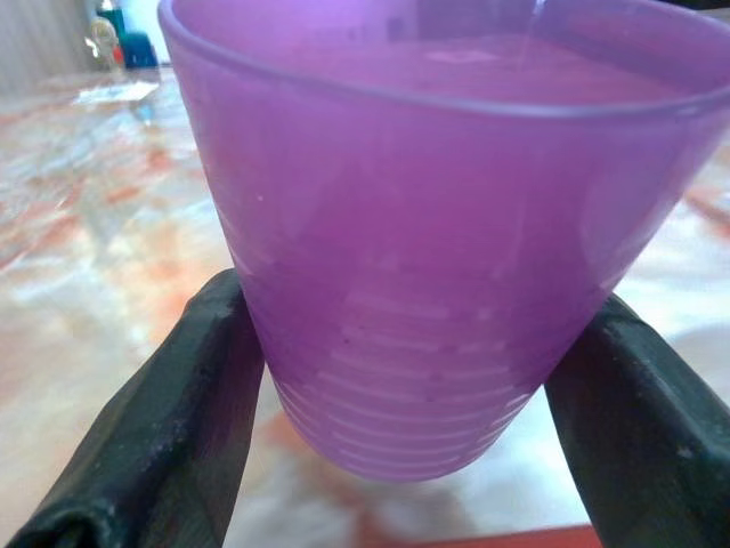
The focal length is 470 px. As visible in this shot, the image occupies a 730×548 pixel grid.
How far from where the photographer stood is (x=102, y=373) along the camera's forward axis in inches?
7.16

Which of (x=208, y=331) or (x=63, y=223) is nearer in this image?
(x=208, y=331)

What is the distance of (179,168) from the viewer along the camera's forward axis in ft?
1.271

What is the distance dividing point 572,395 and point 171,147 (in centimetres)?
44.7

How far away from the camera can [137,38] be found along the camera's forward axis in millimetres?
875

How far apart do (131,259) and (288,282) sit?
232 millimetres

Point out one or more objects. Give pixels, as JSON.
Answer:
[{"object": "cup", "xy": [422, 228]}]

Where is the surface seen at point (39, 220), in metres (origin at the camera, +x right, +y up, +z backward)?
(-0.221, 0.034, -0.314)

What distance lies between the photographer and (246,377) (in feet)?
0.244

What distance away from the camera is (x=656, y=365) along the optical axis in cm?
6.2

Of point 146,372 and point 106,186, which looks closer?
point 146,372

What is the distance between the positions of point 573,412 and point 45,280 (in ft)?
0.879

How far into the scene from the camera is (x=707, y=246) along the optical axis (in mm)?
240

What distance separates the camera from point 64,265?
25.8cm

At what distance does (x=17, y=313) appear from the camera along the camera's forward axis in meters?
0.221

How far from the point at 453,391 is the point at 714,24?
60 mm

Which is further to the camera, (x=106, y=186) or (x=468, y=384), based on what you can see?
(x=106, y=186)

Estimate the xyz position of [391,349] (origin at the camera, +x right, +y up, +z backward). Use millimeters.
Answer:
(4, -10, -61)
